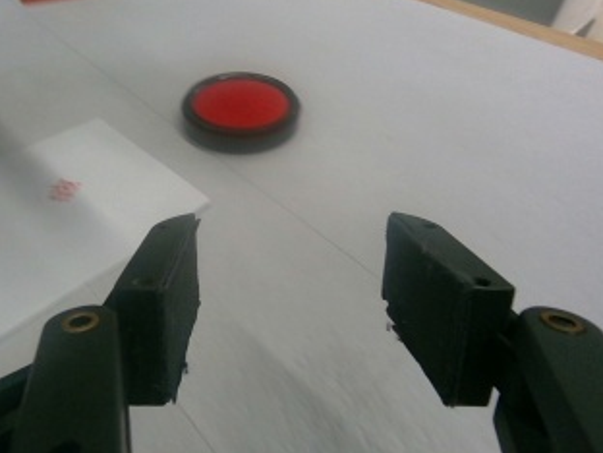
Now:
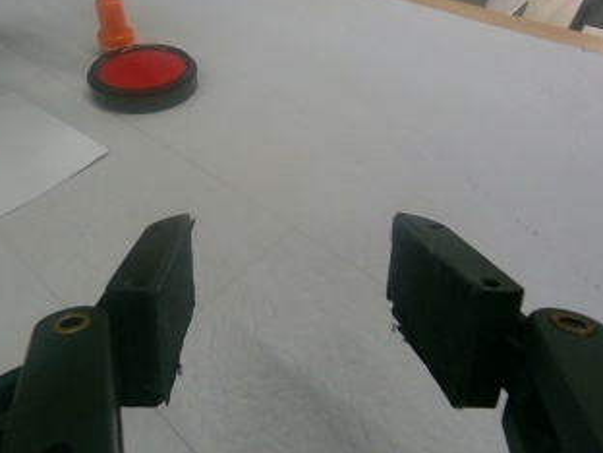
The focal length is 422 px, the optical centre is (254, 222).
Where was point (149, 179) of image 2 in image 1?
[258, 239]
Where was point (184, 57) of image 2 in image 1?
[288, 93]
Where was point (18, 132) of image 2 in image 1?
[109, 168]
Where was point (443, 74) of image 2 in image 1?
[570, 127]
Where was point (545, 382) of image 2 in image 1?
on the gripper
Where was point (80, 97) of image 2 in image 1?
[171, 130]
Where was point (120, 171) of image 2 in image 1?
[224, 226]
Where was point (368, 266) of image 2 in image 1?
hidden
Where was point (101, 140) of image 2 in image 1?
[199, 185]
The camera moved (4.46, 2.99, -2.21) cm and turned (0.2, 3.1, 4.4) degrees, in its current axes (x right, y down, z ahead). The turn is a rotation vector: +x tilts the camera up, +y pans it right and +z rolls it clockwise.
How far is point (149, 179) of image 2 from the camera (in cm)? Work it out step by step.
Match in image 1: (258, 239)
Lens distortion: small
Without the rotation = (258, 239) rotated by (-0.2, -3.1, -4.4) degrees = (237, 241)
Disparity in x = 237 − 149 = 88 px
Pixels from centre = 237 − 254 = -17 px
Depth = (focal length × move right − pixels from centre × move ahead) / disparity = (422 × 4.46 − (-17) × (-2.21)) / 88 = (1882.12 − 37.57) / 88 = 1844.55 / 88 = 21.0 cm
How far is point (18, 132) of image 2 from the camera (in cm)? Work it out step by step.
Match in image 1: (109, 168)
Lens distortion: small
Without the rotation = (109, 168) rotated by (-0.2, -3.1, -4.4) degrees = (79, 181)
Disparity in x = 79 − 18 = 61 px
Pixels from centre = 79 − 254 = -175 px
Depth = (focal length × move right − pixels from centre × move ahead) / disparity = (422 × 4.46 − (-175) × (-2.21)) / 61 = (1882.12 − 386.75) / 61 = 1495.37 / 61 = 24.5 cm
